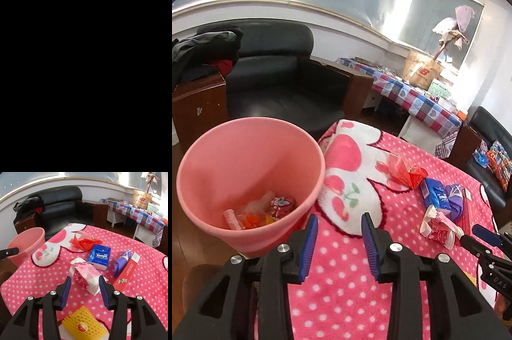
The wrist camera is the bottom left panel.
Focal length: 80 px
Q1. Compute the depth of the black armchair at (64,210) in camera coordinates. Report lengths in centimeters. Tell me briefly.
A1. Roughly 92.1 cm.

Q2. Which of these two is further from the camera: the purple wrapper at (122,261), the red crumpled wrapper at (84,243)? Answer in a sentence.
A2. That would be the red crumpled wrapper.

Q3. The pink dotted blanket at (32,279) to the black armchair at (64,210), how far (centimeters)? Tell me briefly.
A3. Close to 100.3 cm.

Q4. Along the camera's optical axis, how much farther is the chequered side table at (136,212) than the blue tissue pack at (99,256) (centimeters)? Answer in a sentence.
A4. The chequered side table at (136,212) is 63.0 cm farther back.

